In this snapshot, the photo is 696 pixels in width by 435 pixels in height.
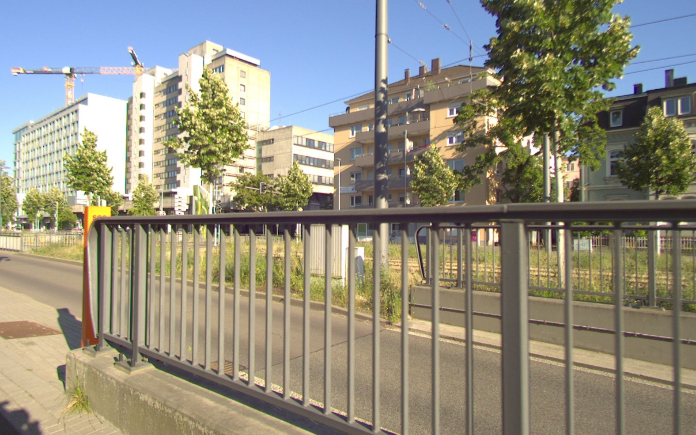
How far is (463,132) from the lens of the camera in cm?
4319

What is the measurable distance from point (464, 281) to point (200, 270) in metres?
7.21

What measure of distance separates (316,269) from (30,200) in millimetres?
73502

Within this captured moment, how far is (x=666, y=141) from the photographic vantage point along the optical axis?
1821cm

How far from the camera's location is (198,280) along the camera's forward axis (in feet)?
35.3

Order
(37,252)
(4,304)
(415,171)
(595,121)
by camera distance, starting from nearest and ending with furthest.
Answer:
(4,304) → (37,252) → (595,121) → (415,171)

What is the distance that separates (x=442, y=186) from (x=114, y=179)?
1690 centimetres

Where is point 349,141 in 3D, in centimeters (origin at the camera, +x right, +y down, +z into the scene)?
(20, -900, 5344)

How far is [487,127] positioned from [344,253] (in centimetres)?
3665

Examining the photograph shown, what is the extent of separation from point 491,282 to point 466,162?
123 ft

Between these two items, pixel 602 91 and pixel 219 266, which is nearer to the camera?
pixel 602 91

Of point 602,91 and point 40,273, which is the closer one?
point 602,91

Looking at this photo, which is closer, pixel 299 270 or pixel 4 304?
pixel 4 304

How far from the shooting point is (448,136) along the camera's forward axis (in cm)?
4400

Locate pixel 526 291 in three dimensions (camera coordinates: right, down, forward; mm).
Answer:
(2709, 1097, 6955)

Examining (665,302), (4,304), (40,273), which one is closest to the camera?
(665,302)

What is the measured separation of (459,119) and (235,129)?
2686 centimetres

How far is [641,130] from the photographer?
62.0 ft

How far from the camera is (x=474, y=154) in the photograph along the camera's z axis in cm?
4226

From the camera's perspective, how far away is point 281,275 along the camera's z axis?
32.0ft

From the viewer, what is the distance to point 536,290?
22.7 ft

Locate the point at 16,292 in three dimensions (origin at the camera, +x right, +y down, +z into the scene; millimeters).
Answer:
(-7364, 1622, 9319)

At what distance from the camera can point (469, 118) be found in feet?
126
